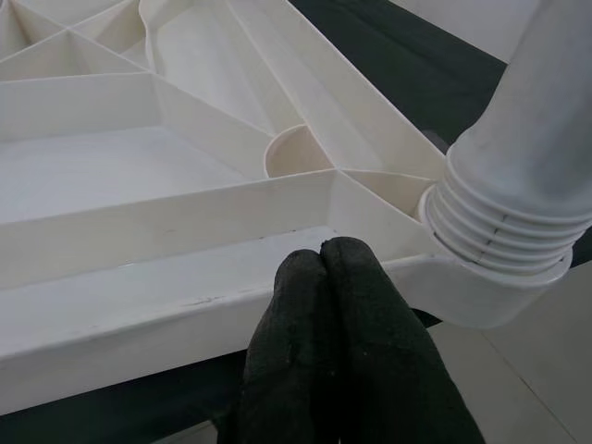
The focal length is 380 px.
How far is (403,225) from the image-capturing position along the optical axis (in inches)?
7.35

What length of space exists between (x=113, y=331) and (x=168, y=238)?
0.242ft

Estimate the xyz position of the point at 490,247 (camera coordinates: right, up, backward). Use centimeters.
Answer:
(8.0, -1.1, -15.6)

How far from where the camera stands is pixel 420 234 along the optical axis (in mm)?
181

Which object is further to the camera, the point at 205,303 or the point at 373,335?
the point at 205,303

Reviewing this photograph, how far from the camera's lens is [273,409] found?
0.06m

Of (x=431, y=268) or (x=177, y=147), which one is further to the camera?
(x=177, y=147)

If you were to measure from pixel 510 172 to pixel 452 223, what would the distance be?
0.127ft

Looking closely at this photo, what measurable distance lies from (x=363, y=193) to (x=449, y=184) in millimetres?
44

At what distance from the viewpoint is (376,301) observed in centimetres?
6.9

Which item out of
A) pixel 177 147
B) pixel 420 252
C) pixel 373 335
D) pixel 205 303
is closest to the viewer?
pixel 373 335

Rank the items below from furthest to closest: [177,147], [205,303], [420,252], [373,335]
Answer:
1. [177,147]
2. [420,252]
3. [205,303]
4. [373,335]

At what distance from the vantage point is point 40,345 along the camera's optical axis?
12.2cm

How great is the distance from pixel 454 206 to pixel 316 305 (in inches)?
4.85

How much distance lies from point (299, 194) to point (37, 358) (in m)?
0.13

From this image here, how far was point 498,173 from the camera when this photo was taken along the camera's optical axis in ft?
0.47

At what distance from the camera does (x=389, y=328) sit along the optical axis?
6.3cm

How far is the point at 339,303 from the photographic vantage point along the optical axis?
7.1 cm

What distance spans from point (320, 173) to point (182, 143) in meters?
0.11

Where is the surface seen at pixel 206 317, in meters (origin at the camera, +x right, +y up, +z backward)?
(-0.032, -0.034, -0.134)

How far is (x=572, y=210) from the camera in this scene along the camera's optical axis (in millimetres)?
138

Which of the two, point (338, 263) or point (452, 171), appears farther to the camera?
point (452, 171)

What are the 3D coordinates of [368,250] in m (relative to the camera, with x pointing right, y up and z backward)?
(0.017, -0.007, -0.092)
